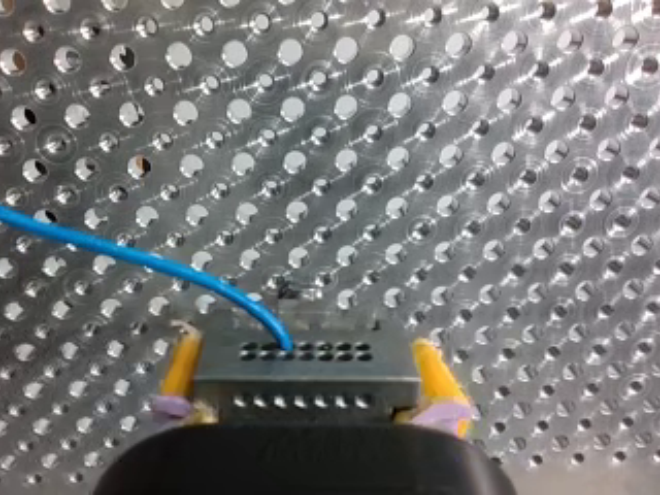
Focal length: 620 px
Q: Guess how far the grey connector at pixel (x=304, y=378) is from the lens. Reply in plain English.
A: Maybe 10.9 cm.
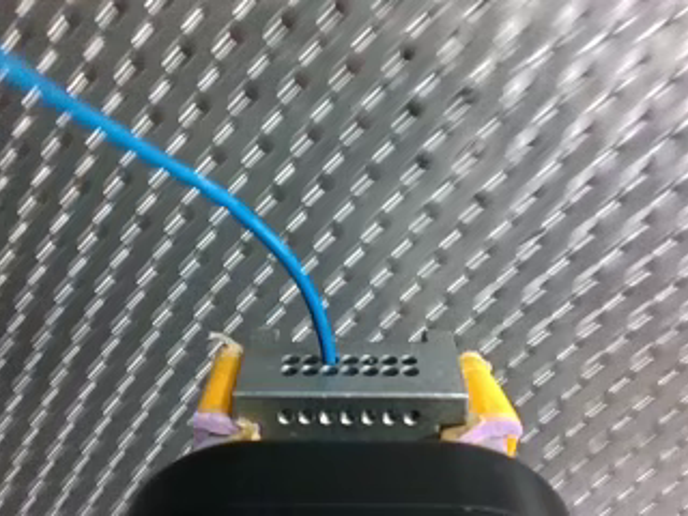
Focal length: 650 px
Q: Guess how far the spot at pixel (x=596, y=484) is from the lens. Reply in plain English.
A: Maybe 30.4 cm.
